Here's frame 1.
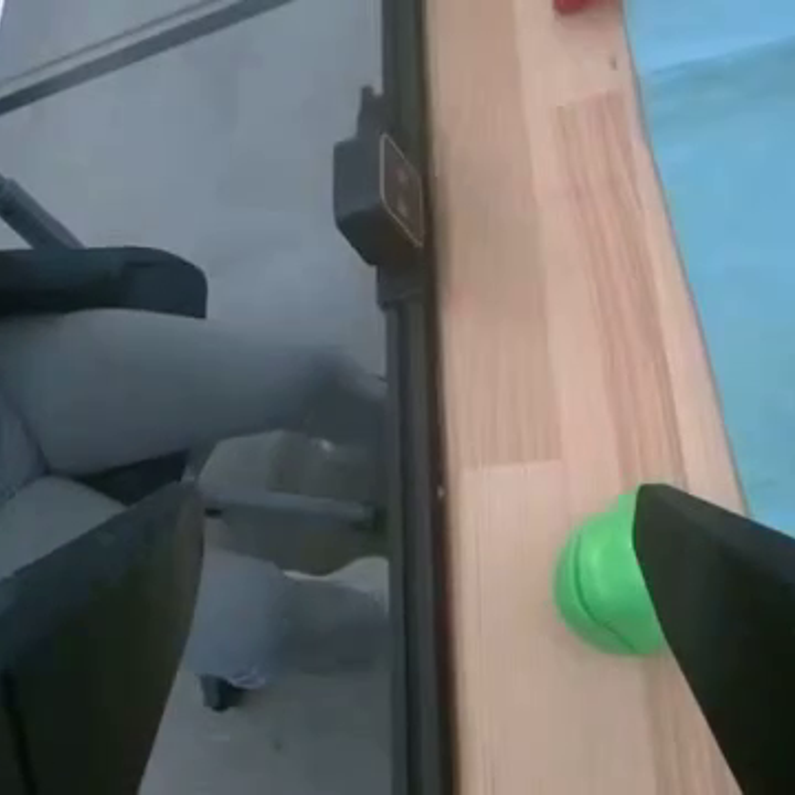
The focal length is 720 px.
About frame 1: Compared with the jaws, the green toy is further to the right in the image.
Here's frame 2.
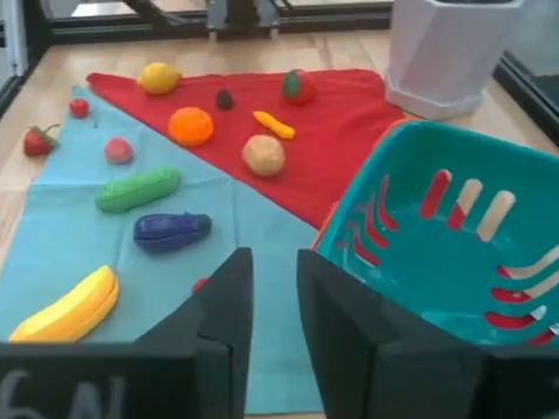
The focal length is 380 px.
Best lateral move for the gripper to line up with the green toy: left.
